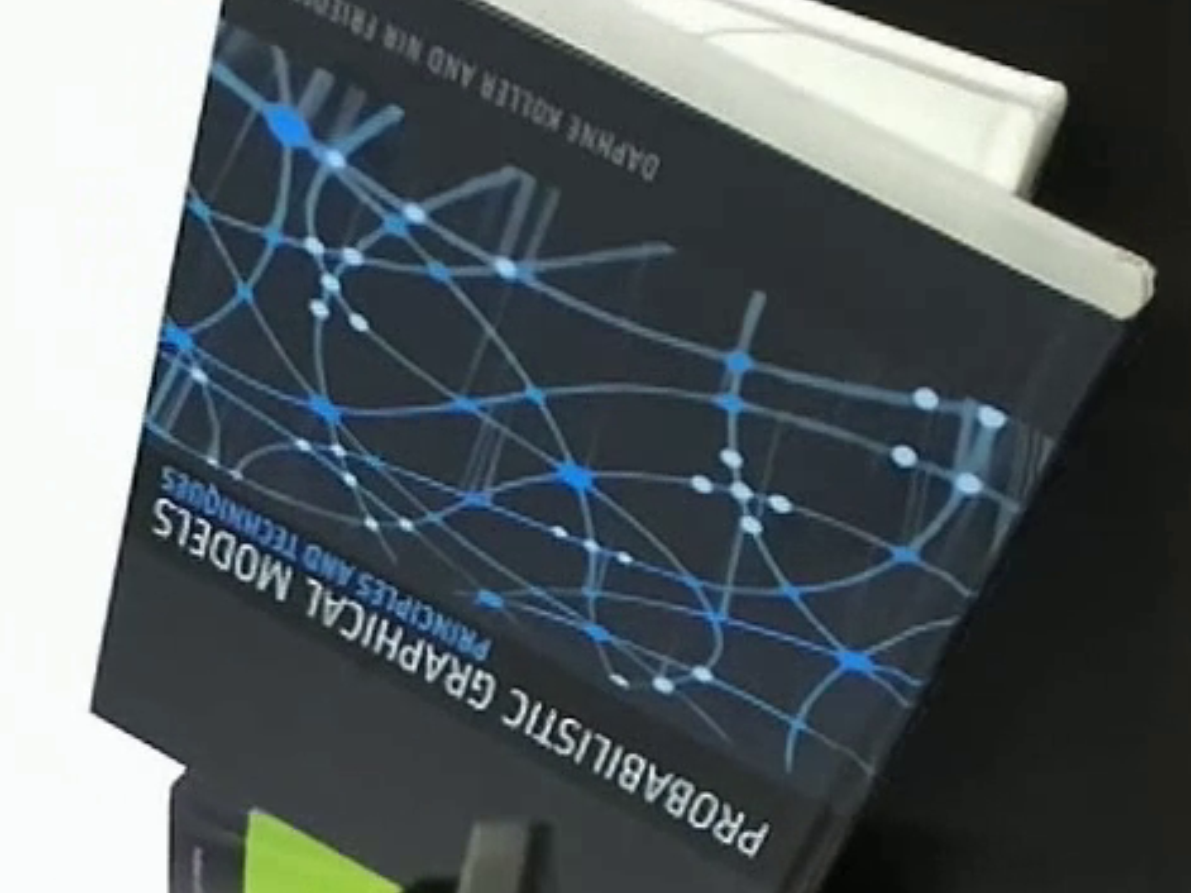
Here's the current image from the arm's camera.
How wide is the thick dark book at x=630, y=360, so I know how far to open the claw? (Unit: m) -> 0.208
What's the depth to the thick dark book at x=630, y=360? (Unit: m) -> 0.390
